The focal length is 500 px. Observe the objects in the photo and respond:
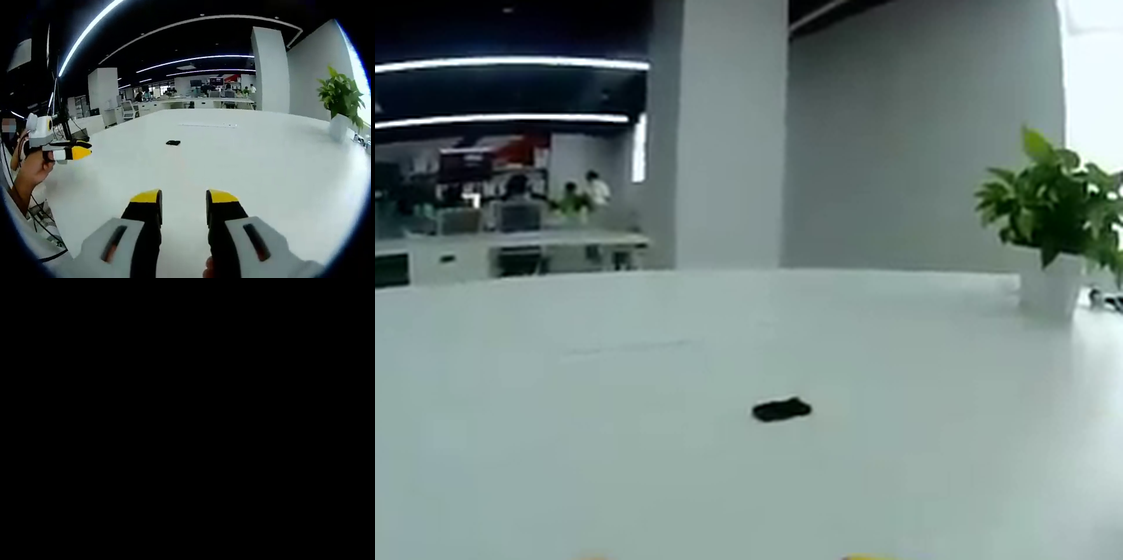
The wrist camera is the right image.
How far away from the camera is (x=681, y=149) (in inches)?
104.12

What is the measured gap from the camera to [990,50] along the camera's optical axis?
2271 mm

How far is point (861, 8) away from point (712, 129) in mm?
1496

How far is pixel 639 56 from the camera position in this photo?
13.963 feet

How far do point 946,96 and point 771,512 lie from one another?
285.2cm

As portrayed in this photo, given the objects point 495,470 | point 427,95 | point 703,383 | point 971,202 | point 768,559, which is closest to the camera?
point 768,559

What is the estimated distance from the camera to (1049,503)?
0.753ft

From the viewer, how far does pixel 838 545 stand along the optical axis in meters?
0.203

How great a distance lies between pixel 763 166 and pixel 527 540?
2.794 m

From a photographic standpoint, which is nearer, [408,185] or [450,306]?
[450,306]

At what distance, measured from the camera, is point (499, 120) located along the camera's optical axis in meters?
5.028

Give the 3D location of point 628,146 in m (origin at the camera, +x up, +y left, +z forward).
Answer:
(1.539, 1.328, 5.345)

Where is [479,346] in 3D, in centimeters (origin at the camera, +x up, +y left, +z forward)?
(-6.6, 28.9, 47.2)

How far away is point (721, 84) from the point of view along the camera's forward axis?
2658mm

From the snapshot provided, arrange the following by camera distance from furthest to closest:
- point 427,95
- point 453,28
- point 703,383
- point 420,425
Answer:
point 427,95 → point 453,28 → point 703,383 → point 420,425

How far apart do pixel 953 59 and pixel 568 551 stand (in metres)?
2.982

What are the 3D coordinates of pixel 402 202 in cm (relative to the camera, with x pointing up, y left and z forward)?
(91.3, 351.6, 413.7)

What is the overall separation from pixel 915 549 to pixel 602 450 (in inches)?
7.40

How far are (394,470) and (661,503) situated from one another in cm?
16.3

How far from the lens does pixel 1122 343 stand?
25.66 inches

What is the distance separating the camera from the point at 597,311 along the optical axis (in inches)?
26.12

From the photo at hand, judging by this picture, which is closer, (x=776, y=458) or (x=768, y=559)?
(x=768, y=559)
